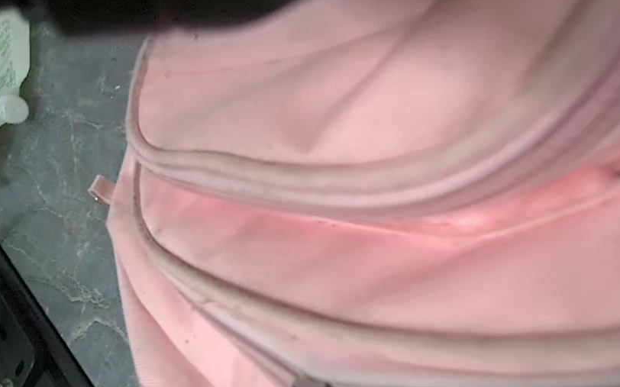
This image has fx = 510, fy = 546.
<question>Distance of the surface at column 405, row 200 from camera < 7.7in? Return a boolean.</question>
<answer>true</answer>
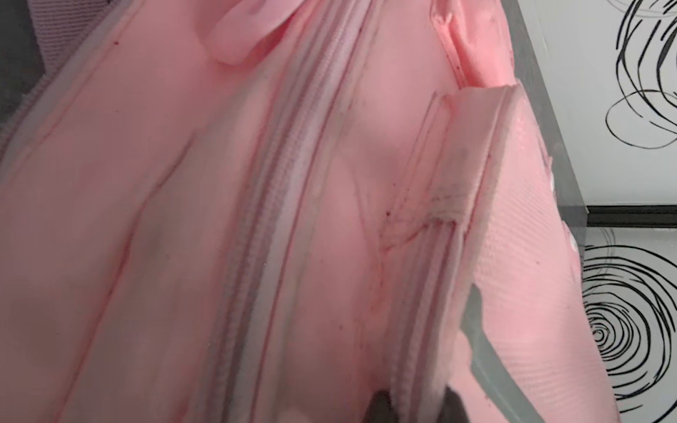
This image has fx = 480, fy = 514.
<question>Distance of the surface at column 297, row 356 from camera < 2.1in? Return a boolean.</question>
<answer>false</answer>
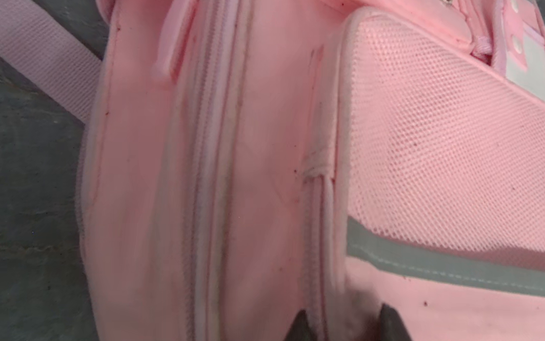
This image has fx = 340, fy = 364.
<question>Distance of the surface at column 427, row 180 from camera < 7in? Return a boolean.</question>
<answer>true</answer>
